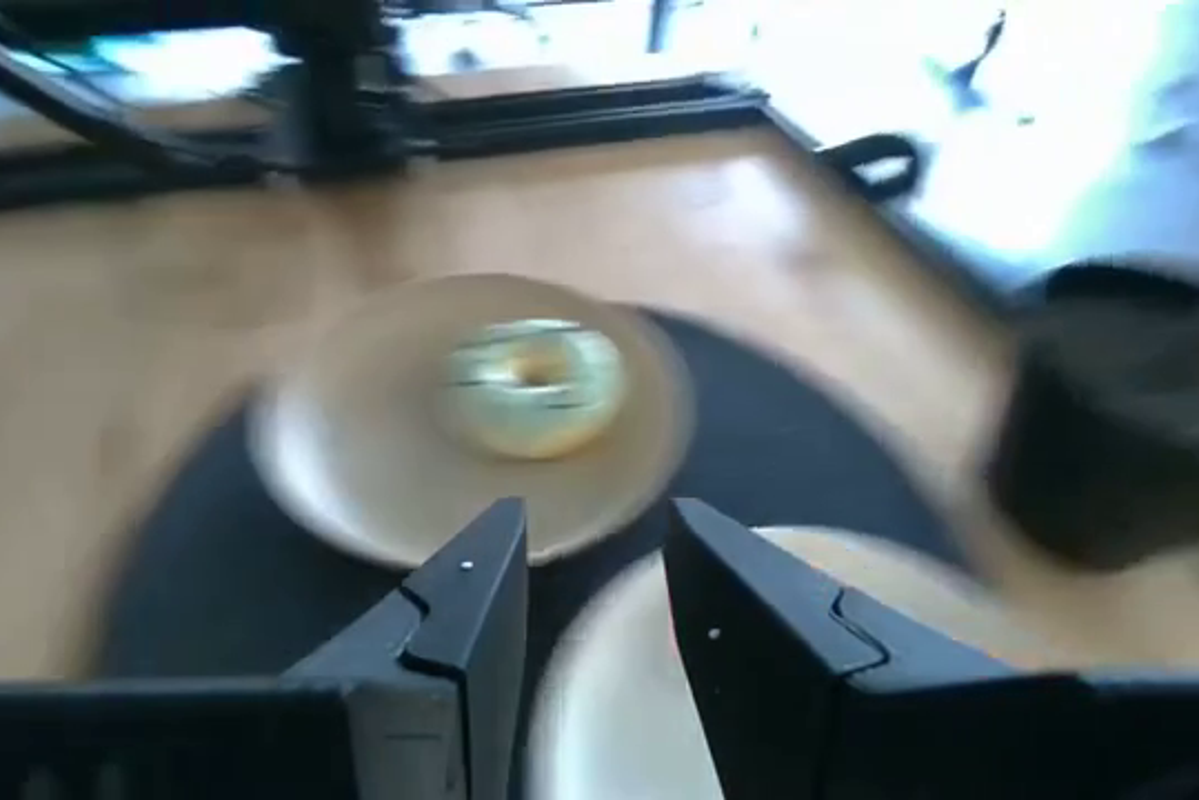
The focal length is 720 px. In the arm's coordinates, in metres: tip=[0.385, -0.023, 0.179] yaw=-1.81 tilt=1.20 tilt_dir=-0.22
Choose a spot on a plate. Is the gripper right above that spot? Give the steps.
Plate: at (349, 481)
Going straight down, the gripper lands: below the picture
Error right in the picture ≈ -0.106 m
Error up in the picture ≈ 0.154 m
Picture right, in the arm's axes = (cos(yaw), sin(yaw)) = (cos(-1.81), sin(-1.81)) = (-0.237, -0.972)
Picture up, in the arm's axes = (-sin(yaw), cos(yaw)) = (0.972, -0.237)
Move = error right · picture right + error up · picture up = -0.106 · (-0.237, -0.972) + 0.154 · (0.972, -0.237) = (0.175, 0.067) m
Target = tip + move = (0.385, -0.023) + (0.175, 0.067) = (0.560, 0.044) m
Length of the move = √(0.175² + 0.067²) = 0.187 m
Lined up (within 0.02 m)? 0.187 ≥ 0.02, so no
